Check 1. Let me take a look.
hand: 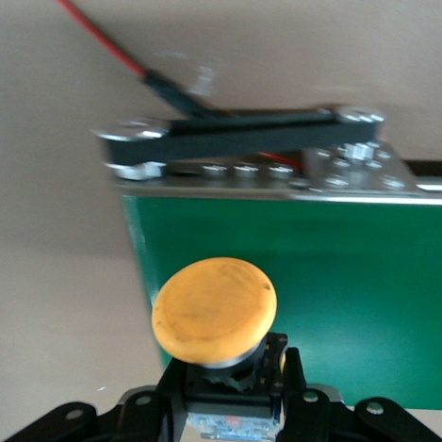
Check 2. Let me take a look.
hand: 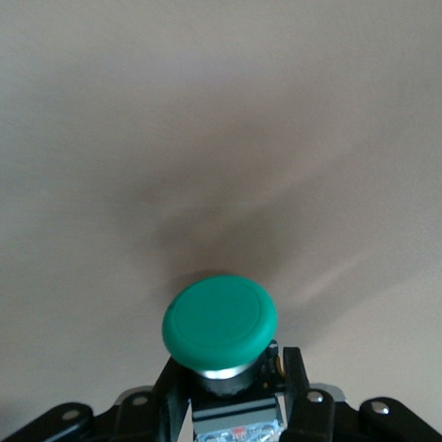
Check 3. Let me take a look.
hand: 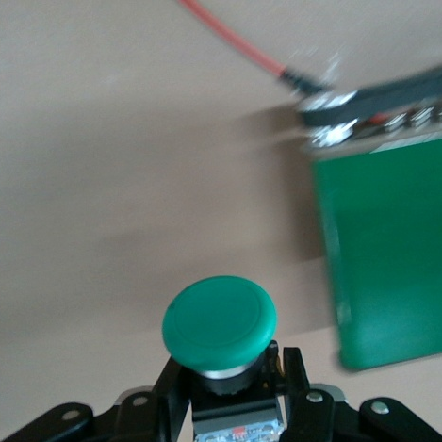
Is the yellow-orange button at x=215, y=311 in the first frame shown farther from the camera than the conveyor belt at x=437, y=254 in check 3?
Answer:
No.
